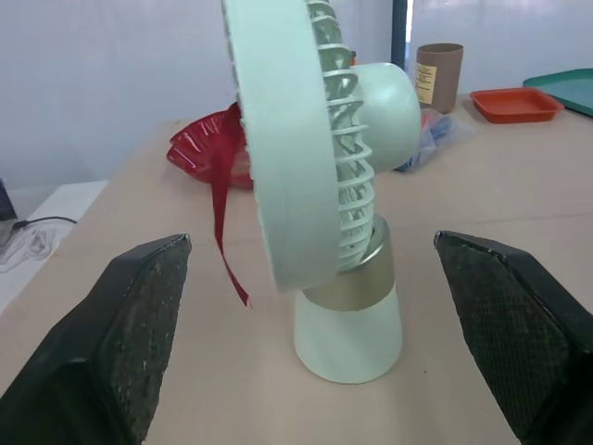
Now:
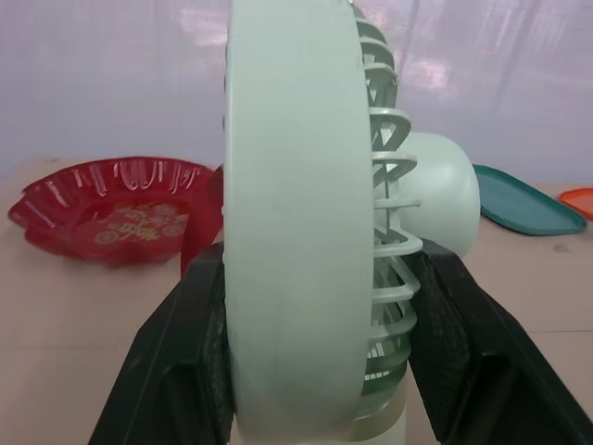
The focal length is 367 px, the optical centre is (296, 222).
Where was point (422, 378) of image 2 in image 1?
on the gripper
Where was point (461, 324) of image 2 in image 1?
on the gripper
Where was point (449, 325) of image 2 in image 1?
on the gripper
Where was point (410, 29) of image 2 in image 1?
out of view
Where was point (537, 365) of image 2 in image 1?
on the gripper
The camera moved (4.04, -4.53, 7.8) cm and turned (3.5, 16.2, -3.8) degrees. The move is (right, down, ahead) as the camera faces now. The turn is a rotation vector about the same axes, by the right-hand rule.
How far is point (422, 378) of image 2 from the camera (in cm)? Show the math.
In image 1: it moves with the camera, so can't triangulate
Estimated depth ≈ 7.2 cm
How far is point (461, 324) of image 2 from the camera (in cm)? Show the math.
In image 1: it moves with the camera, so can't triangulate
Estimated depth ≈ 6.1 cm
